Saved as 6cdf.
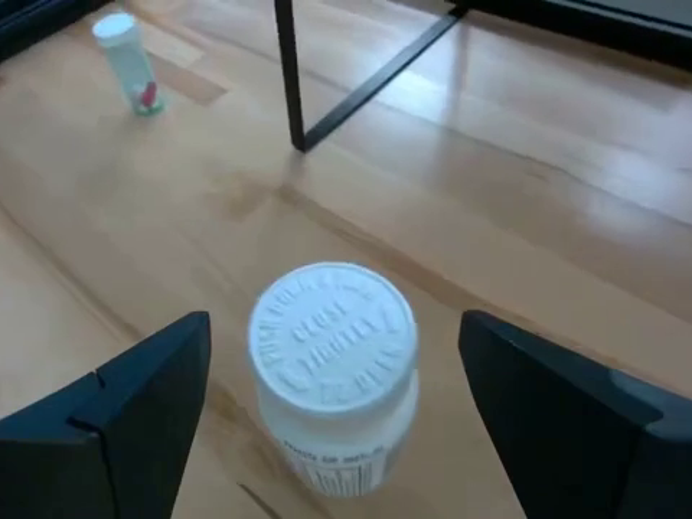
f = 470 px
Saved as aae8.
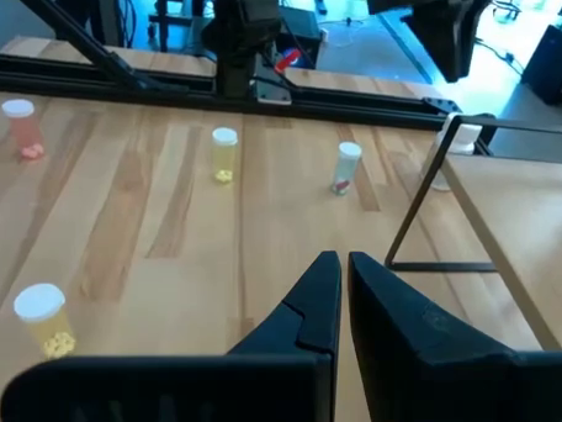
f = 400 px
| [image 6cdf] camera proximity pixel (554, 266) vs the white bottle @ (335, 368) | the white bottle @ (335, 368) |
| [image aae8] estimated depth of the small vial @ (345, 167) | 45.8cm |
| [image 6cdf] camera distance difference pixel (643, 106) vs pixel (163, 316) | 7.3cm |
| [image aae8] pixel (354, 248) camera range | 42.0cm |
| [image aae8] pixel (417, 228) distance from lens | 45.5cm |
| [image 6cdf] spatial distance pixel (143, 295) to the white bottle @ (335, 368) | 15.9cm |
